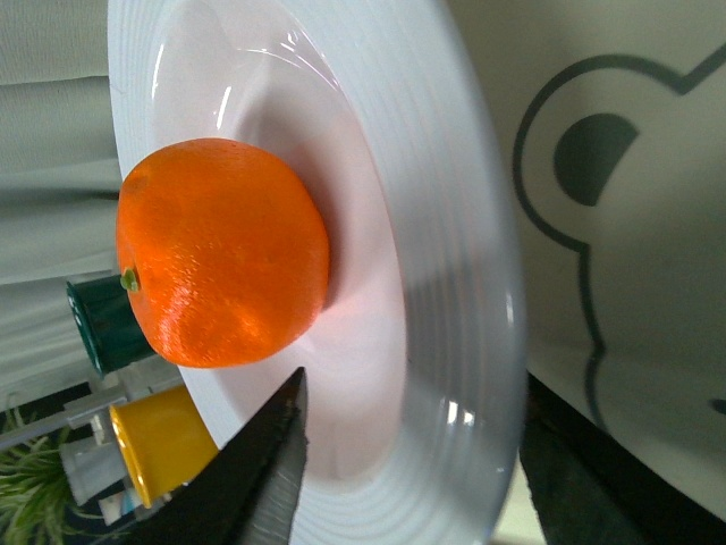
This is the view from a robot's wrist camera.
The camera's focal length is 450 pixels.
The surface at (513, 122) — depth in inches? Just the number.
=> 3.7
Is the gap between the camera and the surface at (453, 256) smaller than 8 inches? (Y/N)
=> Y
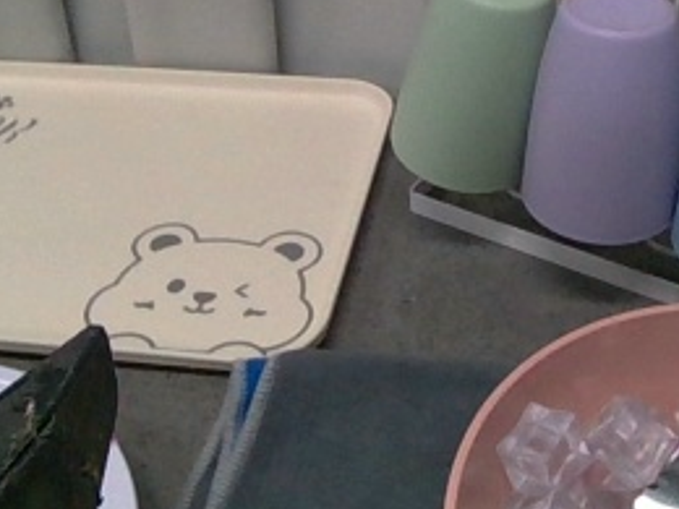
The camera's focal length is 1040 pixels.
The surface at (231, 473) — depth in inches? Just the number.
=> 17.4
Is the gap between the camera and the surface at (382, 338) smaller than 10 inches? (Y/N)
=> N
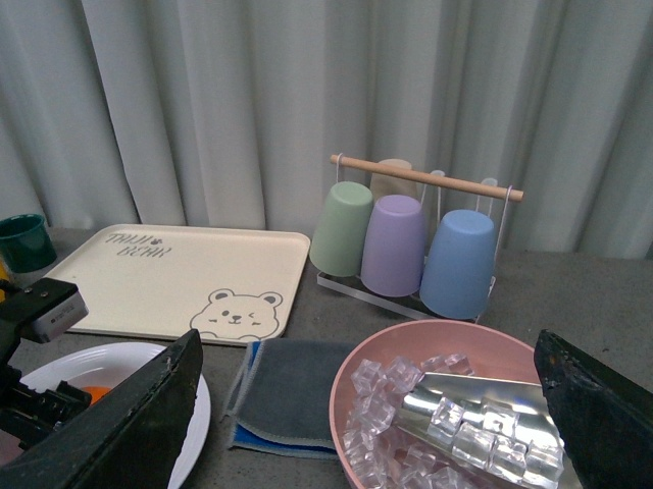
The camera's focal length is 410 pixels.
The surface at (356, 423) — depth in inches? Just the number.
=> 12.6
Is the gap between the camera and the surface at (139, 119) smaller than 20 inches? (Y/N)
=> N
